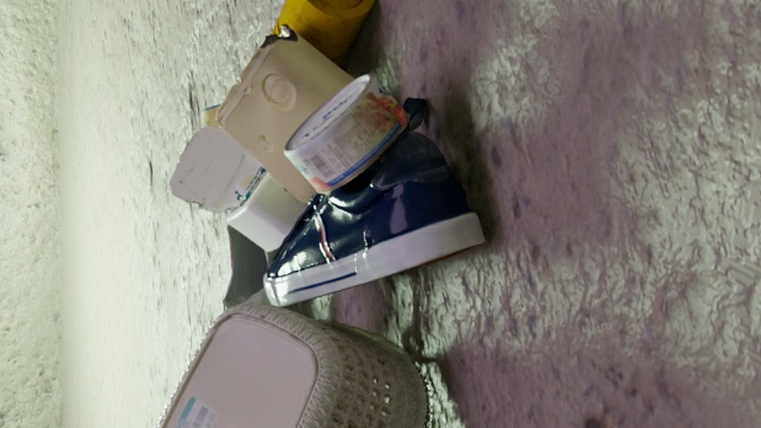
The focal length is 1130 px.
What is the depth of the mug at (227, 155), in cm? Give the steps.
Edges: (218, 105), (218, 213)
Physical span across the line of sight ≈ 11.7 cm
Span in pixels = 213 − 105 = 108 px
Depth = focal length × physical span ÷ span in pixels = 1130 × 11.7 ÷ 108 = 122.4 cm
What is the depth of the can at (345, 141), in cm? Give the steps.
Edges: (301, 175), (390, 95)
Physical span across the line of sight ≈ 8.5 cm
Span in pixels = √((390 − 301)² + (175 − 95)²) = 120 px
Depth = focal length × physical span ÷ span in pixels = 1130 × 8.5 ÷ 120 = 80.0 cm
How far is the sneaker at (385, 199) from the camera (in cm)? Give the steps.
Edges: (265, 292), (478, 214)
Physical span across the line of sight ≈ 18.1 cm
Span in pixels = √((478 − 265)² + (292 − 214)²) = 227 px
Depth = focal length × physical span ÷ span in pixels = 1130 × 18.1 ÷ 227 = 90.1 cm
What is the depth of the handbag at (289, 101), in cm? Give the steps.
Edges: (332, 61), (260, 165)
Physical span across the line of sight ≈ 10.7 cm
Span in pixels = √((332 − 260)² + (165 − 61)²) = 126 px
Depth = focal length × physical span ÷ span in pixels = 1130 × 10.7 ÷ 126 = 96.0 cm
